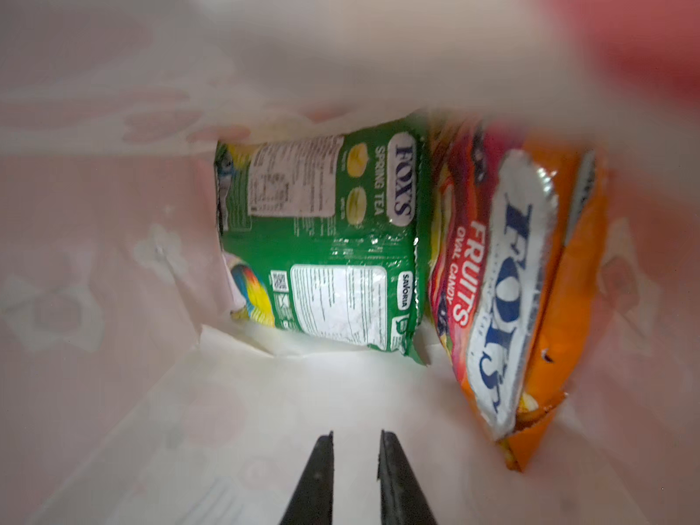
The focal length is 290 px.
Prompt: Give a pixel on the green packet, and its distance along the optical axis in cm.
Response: [328, 236], 16.2cm

